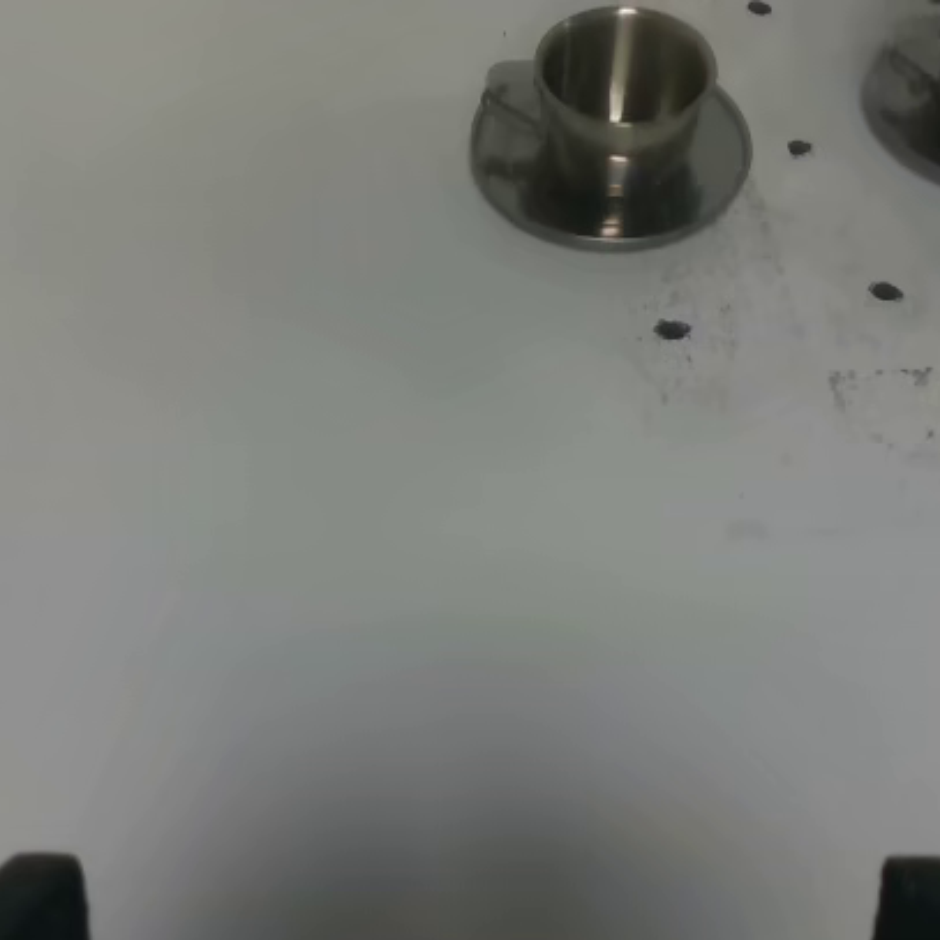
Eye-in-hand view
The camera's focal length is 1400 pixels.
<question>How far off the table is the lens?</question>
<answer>About 32.9 centimetres.</answer>
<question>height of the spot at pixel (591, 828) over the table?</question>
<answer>About 0.0 centimetres.</answer>
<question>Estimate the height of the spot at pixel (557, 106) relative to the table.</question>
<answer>About 3.5 centimetres.</answer>
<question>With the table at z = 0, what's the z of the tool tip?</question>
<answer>About 20.8 centimetres.</answer>
